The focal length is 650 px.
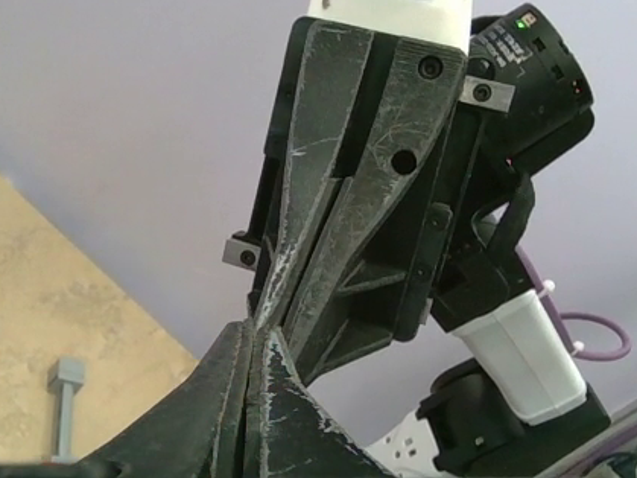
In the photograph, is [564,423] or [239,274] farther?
[239,274]

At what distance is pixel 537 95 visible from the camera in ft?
0.940

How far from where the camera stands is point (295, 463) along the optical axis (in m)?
0.076

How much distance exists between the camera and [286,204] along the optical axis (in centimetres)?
19.1

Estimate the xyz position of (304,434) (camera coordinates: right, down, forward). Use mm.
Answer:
(-2, 25, 85)

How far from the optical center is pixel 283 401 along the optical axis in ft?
0.324

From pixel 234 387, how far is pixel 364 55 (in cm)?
13.6

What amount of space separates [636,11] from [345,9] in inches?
22.56

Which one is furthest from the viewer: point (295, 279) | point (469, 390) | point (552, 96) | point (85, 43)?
point (85, 43)

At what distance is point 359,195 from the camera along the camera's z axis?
0.633 ft

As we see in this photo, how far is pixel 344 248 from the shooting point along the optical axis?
0.185m

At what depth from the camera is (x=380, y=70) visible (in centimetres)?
21.0

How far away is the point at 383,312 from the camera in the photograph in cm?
22.7

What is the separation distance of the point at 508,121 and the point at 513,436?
0.312 meters

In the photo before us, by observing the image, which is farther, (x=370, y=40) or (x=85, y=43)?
(x=85, y=43)

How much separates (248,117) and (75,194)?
0.998 feet

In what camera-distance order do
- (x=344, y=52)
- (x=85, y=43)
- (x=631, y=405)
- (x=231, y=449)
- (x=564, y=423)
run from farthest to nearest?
(x=85, y=43)
(x=631, y=405)
(x=564, y=423)
(x=344, y=52)
(x=231, y=449)

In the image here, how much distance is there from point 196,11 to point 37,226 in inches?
14.94

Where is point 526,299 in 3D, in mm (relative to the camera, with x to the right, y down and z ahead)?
(127, 37, 407)

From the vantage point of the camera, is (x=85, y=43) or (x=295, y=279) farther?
(x=85, y=43)

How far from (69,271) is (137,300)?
4.49 inches

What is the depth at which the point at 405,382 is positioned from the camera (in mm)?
903

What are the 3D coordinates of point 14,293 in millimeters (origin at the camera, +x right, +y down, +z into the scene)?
(-385, 68, 806)
